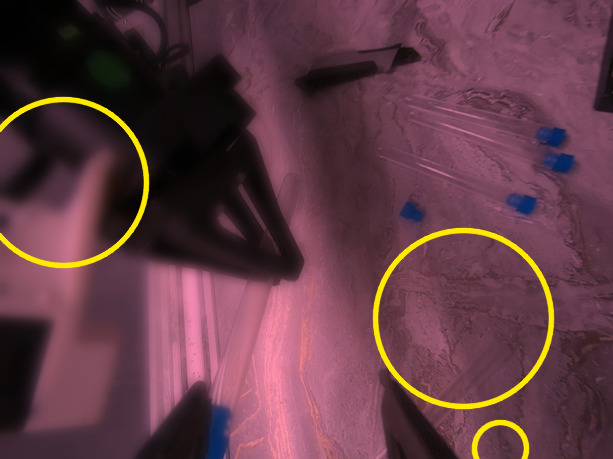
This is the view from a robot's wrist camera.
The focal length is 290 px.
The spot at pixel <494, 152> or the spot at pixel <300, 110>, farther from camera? The spot at pixel <300, 110>.
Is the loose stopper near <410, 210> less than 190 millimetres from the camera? No.
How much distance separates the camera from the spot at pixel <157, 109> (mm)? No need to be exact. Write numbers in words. One hundred fourteen millimetres.
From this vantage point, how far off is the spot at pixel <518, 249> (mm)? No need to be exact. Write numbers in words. Two hundred seventy-seven millimetres.
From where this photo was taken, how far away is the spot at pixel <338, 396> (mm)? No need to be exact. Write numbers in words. Two hundred seventy-four millimetres.
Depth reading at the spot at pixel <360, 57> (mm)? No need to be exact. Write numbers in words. Three hundred eighty millimetres.
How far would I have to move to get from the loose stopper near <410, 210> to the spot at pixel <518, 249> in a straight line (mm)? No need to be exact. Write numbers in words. One hundred two millimetres.
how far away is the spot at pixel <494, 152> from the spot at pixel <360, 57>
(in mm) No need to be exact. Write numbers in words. One hundred ninety-four millimetres.
